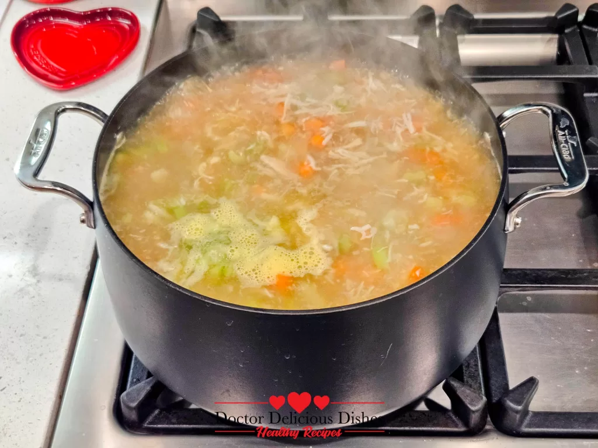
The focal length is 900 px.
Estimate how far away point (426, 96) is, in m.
0.790
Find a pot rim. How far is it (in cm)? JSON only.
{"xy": [313, 310], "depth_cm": 56.1}
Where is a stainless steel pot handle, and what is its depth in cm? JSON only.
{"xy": [562, 154], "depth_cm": 64.2}
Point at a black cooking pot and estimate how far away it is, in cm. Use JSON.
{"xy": [304, 339], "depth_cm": 57.2}
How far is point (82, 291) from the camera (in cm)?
75.9
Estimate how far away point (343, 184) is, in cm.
72.4
